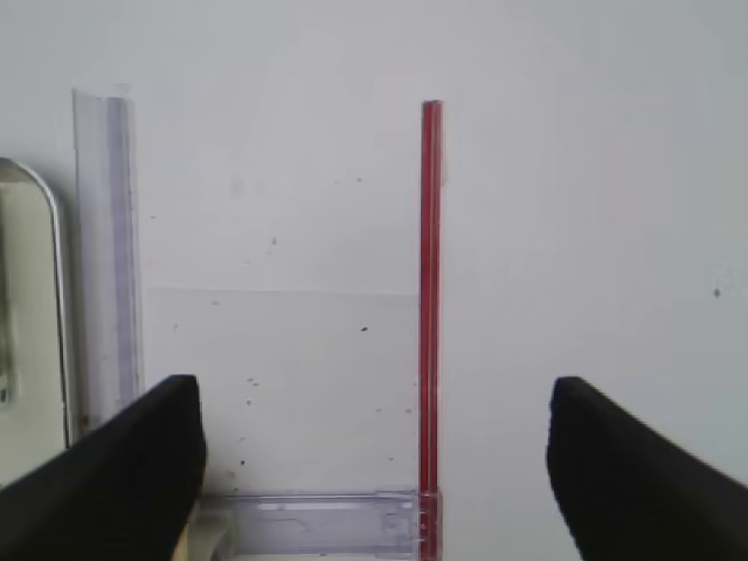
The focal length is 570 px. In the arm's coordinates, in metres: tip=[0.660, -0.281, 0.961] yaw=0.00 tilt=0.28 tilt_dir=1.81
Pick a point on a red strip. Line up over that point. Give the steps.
Red strip: at (431, 293)
Where the gripper would land: (398, 288)
Offset right in the picture ~ 0.018 m
Offset up in the picture ~ -0.003 m
Picture right, in the arm's axes = (cos(yaw), sin(yaw)) = (cos(0.00), sin(0.00)) = (1.000, 0.000)
Picture up, in the arm's axes = (-sin(yaw), cos(yaw)) = (0.000, 1.000)
Move = offset right * picture right + offset up * picture up = 0.018 * (1.000, 0.000) + (-0.003) * (0.000, 1.000) = (0.018, -0.003) m
New position = tip + move = (0.660, -0.281) + (0.018, -0.003) = (0.678, -0.284) m
Distance to move = sqrt(0.018**2 + (-0.003)**2) = 0.018 m
Lined up before the move (within 0.02 m)? 0.018 < 0.02, so yes
